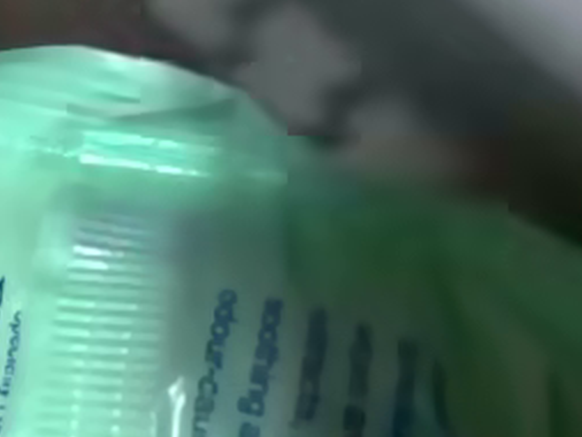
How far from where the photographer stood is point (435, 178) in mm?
204

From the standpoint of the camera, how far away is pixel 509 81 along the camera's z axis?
0.181 metres

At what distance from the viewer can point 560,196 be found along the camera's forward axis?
18.6 cm

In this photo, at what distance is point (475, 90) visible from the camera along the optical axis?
0.612 ft

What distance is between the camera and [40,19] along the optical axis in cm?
26.2

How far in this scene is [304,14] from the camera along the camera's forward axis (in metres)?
0.202

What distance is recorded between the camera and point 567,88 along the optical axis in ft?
0.571

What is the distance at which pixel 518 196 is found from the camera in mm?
192

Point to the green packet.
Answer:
(238,417)
